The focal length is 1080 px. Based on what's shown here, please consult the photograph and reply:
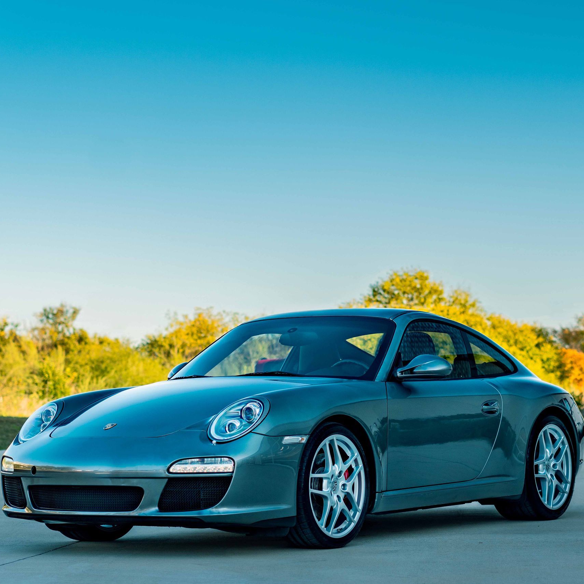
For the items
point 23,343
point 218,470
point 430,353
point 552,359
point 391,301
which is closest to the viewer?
point 218,470

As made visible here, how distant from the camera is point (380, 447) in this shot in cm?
656

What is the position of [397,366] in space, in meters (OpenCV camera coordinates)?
(0.70, 0.49, 7.08)

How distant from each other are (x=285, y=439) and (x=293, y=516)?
435 millimetres

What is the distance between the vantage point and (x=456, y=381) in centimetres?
749

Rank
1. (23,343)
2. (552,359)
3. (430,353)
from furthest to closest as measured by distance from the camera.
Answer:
(552,359)
(23,343)
(430,353)

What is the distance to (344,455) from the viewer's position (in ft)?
21.0

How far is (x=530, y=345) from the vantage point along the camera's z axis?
5531cm

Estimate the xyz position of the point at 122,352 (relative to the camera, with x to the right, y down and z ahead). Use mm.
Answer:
(-5357, 1922, 33977)

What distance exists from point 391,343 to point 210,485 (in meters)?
1.89

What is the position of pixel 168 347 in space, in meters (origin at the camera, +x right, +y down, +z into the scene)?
(-5.35, 2.42, 46.63)

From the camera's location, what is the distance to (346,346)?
7208 millimetres

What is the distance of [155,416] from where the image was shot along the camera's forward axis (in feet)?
20.4

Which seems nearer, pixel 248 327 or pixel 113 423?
pixel 113 423

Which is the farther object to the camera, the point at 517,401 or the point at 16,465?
the point at 517,401

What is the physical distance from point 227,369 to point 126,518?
1765 mm

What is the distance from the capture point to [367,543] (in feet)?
21.4

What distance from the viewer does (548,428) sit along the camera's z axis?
821cm

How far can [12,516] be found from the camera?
6405mm

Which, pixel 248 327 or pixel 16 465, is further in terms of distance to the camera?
pixel 248 327

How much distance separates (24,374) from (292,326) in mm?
24208

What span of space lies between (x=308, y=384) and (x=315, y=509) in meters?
0.74

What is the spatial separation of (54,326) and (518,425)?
48220 mm
